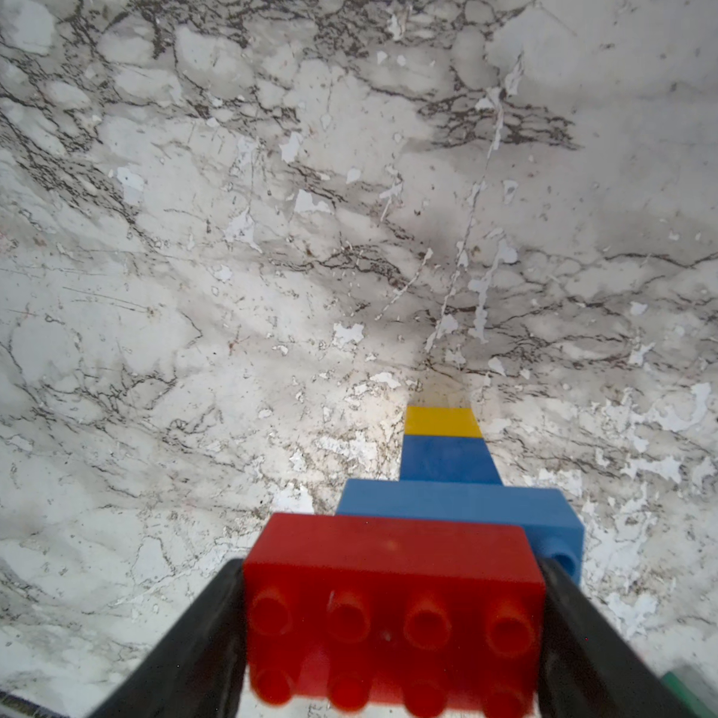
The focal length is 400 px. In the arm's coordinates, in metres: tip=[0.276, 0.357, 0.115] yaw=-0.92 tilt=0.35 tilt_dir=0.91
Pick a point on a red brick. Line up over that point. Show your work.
Red brick: at (392, 559)
Where the gripper would land: (381, 586)
Offset right in the picture ≈ 0.003 m
Offset up in the picture ≈ 0.015 m
Picture right, in the arm's axes = (cos(yaw), sin(yaw)) = (cos(-0.92), sin(-0.92)) = (0.606, -0.796)
Picture up, in the arm's axes = (-sin(yaw), cos(yaw)) = (0.796, 0.606)
Move = offset right × picture right + offset up × picture up = 0.003 × (0.606, -0.796) + 0.015 × (0.796, 0.606) = (0.014, 0.007) m
Target = tip + move = (0.276, 0.357) + (0.014, 0.007) = (0.290, 0.364) m
Length of the move = √(0.014² + 0.007²) = 0.016 m
Lined up to begin with (within 0.02 m)? 0.016 < 0.02, so yes
